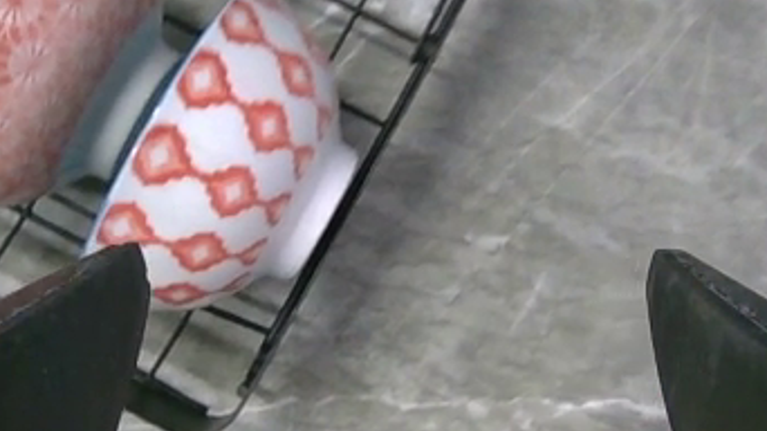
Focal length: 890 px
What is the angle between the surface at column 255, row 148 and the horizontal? 36°
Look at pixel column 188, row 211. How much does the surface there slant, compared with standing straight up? 57°
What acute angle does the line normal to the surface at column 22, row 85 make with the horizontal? 50°
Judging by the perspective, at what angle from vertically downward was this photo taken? 6°
